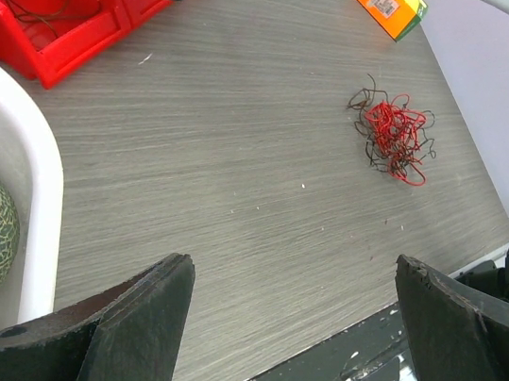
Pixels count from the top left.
To center on the green netted melon at x=8, y=215, the arm must translate left.
The approach-axis offset between the TCP and the green netted melon at x=8, y=215 is 0.068 m.
